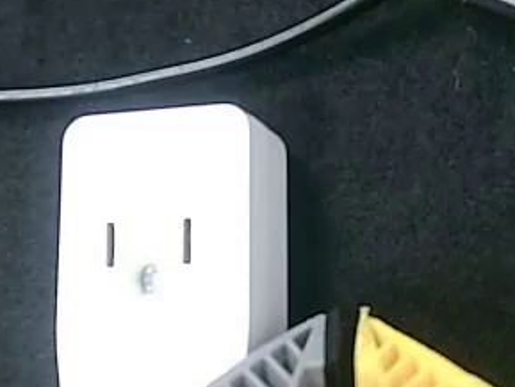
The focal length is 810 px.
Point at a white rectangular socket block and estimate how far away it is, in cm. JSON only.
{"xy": [171, 286], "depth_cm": 10.8}
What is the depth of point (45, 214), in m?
0.135
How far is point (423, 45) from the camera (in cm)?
13.5
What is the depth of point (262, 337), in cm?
11.2
